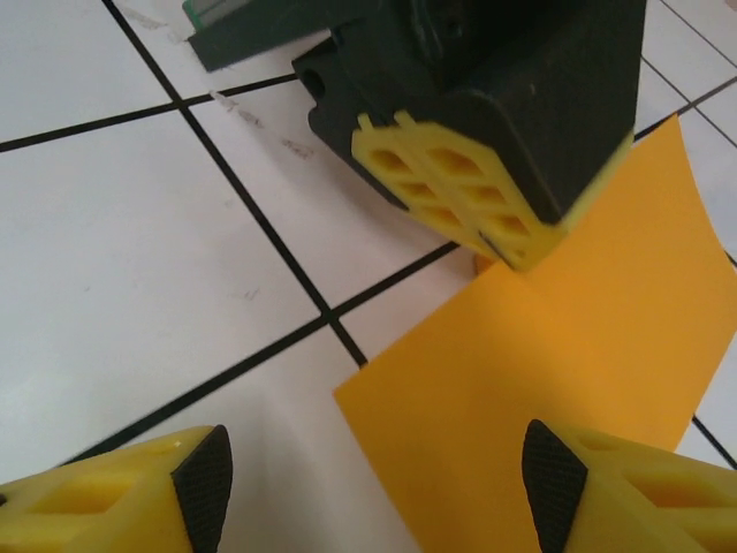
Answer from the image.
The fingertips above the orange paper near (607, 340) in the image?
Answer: no
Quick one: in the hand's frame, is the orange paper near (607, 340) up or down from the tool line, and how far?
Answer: down: 2.6 cm
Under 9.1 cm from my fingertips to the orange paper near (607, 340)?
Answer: no
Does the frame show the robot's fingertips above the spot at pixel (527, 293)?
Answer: no
